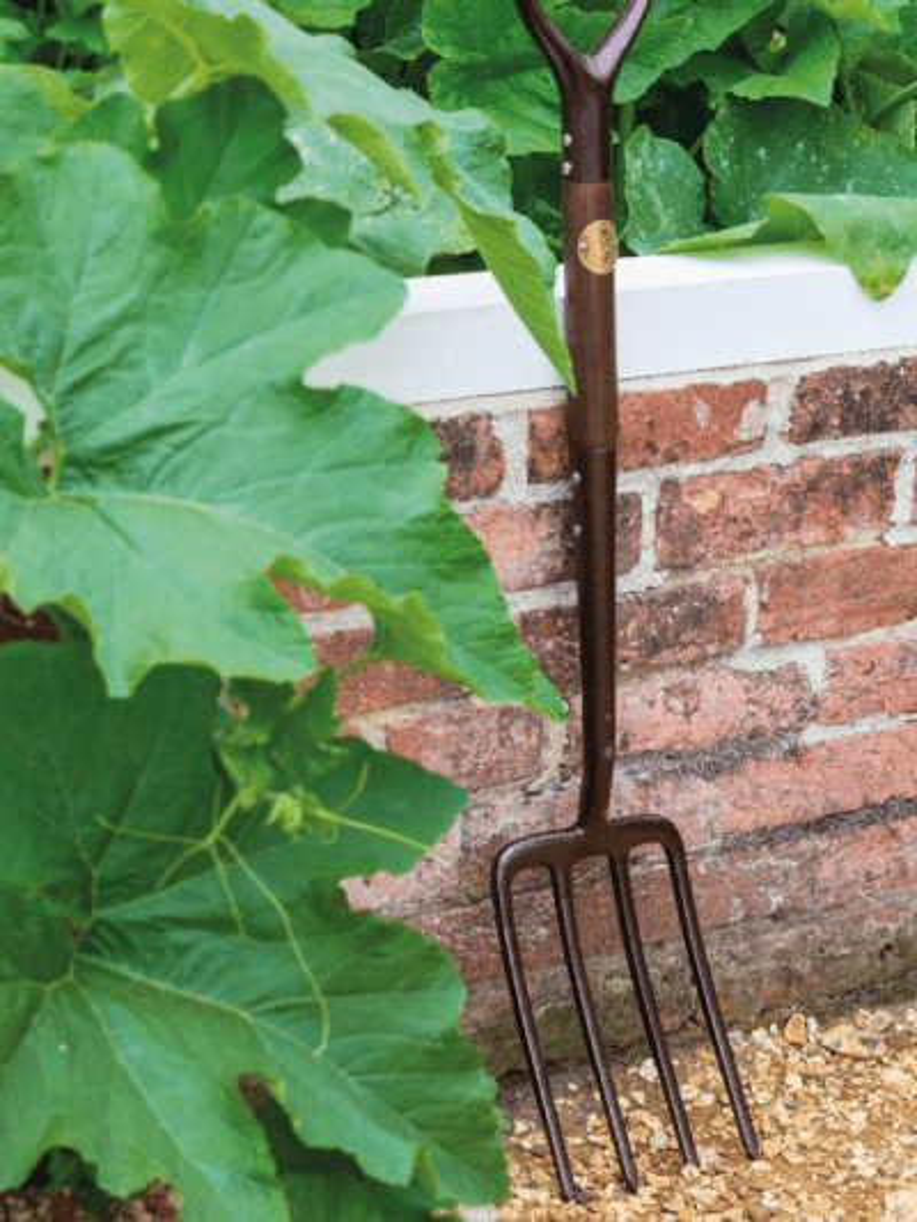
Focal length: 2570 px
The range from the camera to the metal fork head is 2.00m.
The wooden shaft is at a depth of 1.85m.
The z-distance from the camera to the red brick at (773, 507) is 2.02m.
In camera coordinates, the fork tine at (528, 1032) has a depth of 1.97m.
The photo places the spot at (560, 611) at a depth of 1.99m.
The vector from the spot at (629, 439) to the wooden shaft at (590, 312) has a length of 0.13m.
